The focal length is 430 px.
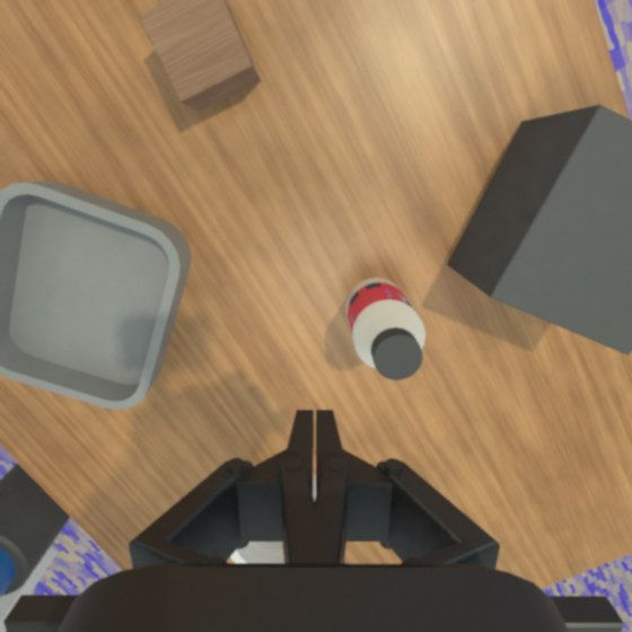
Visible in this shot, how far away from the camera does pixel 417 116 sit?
310mm

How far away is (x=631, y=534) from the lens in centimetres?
44.0

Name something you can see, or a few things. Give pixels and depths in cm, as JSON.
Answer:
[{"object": "block", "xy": [200, 50], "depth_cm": 25.3}, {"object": "tray", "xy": [86, 292], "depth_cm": 35.0}, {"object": "bottle", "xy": [385, 328], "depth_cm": 27.0}, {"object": "box", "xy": [560, 226], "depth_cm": 24.6}]

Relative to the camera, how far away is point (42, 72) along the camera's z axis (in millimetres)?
300

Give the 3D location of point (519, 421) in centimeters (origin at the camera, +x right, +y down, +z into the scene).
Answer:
(18.7, 9.7, 39.5)

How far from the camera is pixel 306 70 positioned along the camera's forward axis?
0.300 m

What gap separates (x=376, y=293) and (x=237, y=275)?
11.6 centimetres

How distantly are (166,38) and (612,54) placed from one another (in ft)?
4.154

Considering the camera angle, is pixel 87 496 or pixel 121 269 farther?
pixel 87 496

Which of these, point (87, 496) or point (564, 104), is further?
point (87, 496)

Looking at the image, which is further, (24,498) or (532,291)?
(24,498)

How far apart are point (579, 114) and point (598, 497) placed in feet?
1.209

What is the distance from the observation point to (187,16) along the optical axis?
248 mm

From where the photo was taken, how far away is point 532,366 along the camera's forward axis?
376 mm

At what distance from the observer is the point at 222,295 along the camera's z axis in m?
0.354

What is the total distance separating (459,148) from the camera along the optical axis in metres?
0.317

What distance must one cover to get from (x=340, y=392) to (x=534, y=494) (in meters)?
0.225

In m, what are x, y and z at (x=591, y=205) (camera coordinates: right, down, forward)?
(0.155, -0.062, 0.242)
